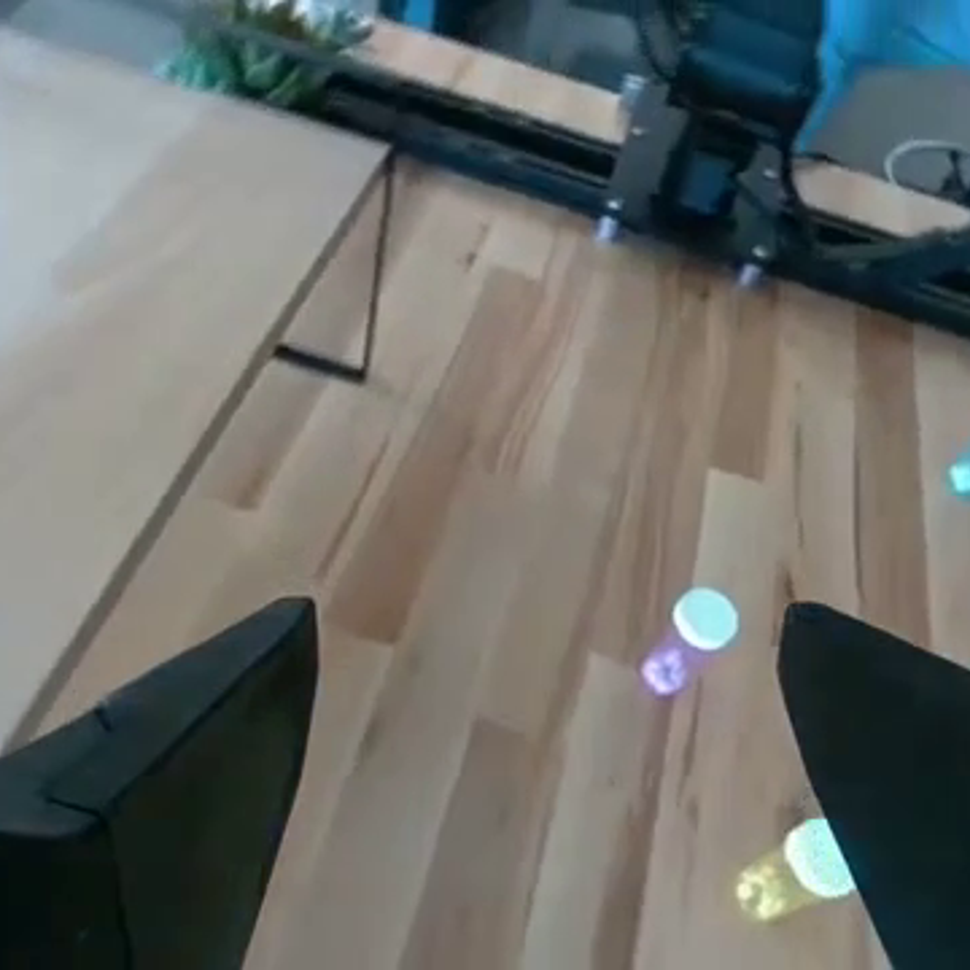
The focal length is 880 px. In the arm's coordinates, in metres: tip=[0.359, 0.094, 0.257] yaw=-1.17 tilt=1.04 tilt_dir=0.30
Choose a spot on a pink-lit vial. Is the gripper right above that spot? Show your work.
Pink-lit vial: pixel (707, 618)
Going straight down, the gripper lands: below the image
Gap right in the image: about 0.119 m
Gap up in the image: about 0.138 m
Image right, in the arm's axes = (cos(yaw), sin(yaw)) = (cos(-1.17), sin(-1.17)) = (0.390, -0.921)
Image up, in the arm's axes = (-sin(yaw), cos(yaw)) = (0.921, 0.390)
Move = gap right * image right + gap up * image up = 0.119 * (0.390, -0.921) + 0.138 * (0.921, 0.390) = (0.174, -0.056) m
Target = tip + move = (0.359, 0.094) + (0.174, -0.056) = (0.533, 0.038) m
Distance to move = sqrt(0.174^2 + (-0.056)^2) = 0.183 m
Lined up (within 0.02 m)? 0.183 >= 0.02, so no
